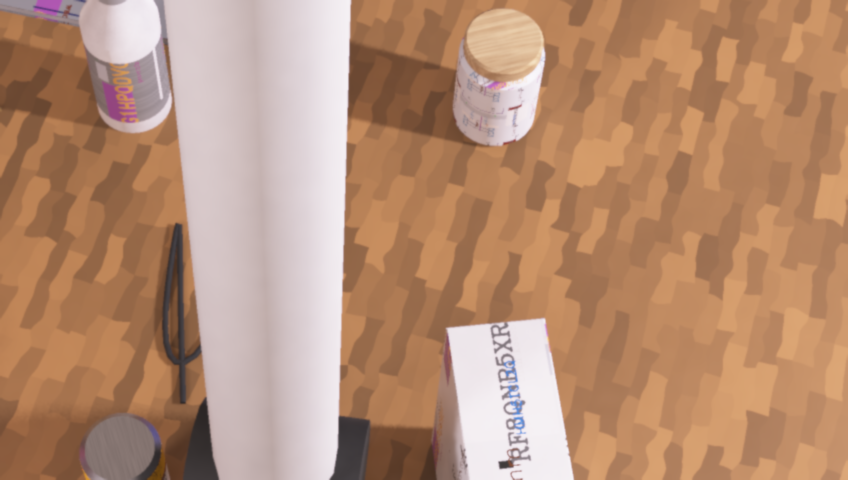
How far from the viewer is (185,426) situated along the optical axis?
127.5 cm

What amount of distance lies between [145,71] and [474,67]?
0.251 meters

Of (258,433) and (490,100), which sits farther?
(490,100)

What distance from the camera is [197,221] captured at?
0.800 m

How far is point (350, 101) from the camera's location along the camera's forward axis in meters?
1.415

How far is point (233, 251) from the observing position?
2.620 feet

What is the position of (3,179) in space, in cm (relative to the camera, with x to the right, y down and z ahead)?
(-33.1, -4.8, 136.6)

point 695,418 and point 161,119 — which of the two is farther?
point 161,119

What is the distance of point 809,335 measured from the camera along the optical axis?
133.3 cm

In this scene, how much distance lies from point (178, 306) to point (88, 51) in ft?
0.670

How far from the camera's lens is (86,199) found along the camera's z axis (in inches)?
53.57

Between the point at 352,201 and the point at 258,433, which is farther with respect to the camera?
the point at 352,201

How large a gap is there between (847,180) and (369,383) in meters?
0.426

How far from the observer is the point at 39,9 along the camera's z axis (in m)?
1.432

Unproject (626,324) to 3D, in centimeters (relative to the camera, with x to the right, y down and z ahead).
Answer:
(15.5, 6.5, 133.0)

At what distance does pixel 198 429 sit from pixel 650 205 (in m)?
0.474

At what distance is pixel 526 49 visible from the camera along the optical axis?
4.319 feet
